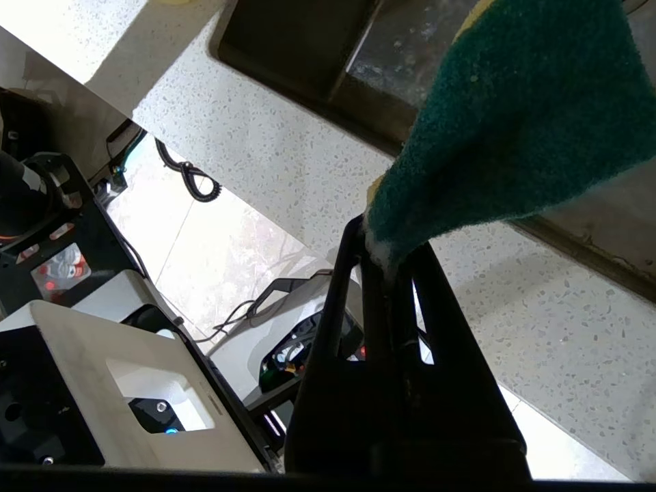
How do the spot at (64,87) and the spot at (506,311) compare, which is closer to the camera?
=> the spot at (506,311)
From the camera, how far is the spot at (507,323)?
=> 30.6 cm
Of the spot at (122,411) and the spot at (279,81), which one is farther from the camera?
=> the spot at (279,81)
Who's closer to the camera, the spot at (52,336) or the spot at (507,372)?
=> the spot at (52,336)
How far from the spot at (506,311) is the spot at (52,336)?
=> 29.0 cm
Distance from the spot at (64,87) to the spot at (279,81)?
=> 186.4 cm
